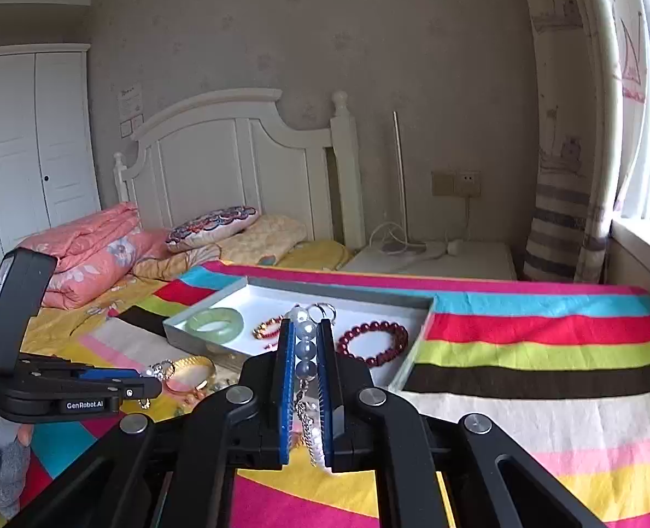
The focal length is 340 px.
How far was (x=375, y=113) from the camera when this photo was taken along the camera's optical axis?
44.03 inches

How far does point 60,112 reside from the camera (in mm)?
1659

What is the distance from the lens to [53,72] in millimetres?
1520

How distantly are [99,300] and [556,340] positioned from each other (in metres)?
1.28

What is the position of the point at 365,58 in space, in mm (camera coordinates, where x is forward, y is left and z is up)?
(1056, -158, 741)

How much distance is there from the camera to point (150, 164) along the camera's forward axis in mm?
1630

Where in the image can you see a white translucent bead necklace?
[305, 351]

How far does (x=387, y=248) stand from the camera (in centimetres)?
114.4

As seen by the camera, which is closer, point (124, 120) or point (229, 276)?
point (229, 276)

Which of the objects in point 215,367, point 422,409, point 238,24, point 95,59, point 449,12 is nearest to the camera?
point 422,409

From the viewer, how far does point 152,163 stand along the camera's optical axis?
1623 mm

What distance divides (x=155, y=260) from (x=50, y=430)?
3.356ft

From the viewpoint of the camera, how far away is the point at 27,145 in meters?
1.48

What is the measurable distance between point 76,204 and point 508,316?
8.400 feet

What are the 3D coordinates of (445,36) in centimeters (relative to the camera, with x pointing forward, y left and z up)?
(91.3, -42.9, 77.1)

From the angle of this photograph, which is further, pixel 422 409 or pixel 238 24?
pixel 238 24

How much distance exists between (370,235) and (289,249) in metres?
0.31

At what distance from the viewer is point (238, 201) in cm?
144.6
